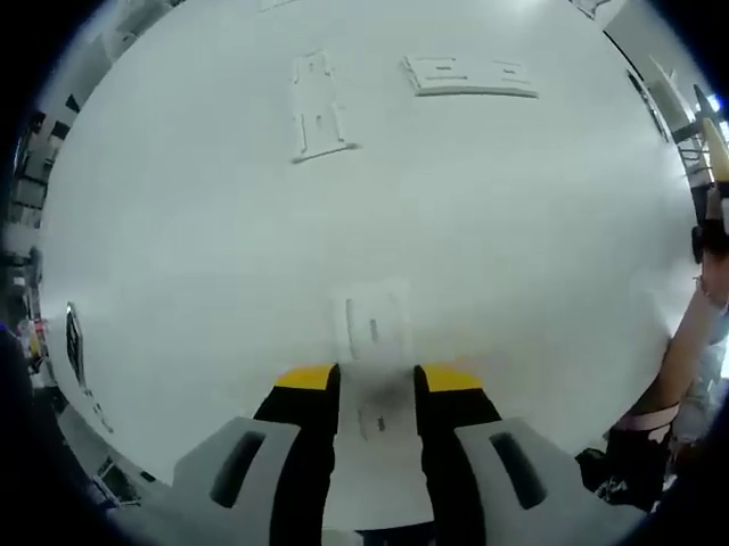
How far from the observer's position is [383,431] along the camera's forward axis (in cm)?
12.5

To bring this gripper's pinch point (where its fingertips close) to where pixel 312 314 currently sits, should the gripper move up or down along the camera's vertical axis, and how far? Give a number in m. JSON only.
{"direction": "up", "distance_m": 0.023}

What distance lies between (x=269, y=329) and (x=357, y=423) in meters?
0.079

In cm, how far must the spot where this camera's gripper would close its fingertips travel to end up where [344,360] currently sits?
1.5

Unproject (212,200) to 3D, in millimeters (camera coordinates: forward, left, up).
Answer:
(132, 110, 43)

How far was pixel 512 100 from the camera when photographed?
0.131 meters

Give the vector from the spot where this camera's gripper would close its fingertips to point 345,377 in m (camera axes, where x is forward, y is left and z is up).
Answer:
(0.002, 0.014, -0.014)

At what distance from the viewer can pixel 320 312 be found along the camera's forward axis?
0.420 feet

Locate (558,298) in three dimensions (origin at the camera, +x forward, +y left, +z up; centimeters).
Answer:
(12.5, -12.1, -2.3)

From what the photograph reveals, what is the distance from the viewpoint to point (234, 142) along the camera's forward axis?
5.26 inches

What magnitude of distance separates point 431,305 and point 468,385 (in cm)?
5.2

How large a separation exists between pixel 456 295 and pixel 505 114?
134 mm

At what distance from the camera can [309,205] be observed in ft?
0.427

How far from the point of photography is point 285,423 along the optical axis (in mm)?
62

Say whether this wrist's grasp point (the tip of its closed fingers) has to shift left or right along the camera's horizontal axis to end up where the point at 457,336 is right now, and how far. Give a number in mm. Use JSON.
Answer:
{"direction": "right", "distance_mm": 49}

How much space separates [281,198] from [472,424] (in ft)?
0.473

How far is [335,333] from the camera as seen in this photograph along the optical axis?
0.127 metres

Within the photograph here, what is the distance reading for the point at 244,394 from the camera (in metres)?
0.127

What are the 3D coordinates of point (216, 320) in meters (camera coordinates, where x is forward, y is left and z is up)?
(0.129, 0.102, -0.036)

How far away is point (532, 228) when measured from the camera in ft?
0.416

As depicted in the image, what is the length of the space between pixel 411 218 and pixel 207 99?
208mm
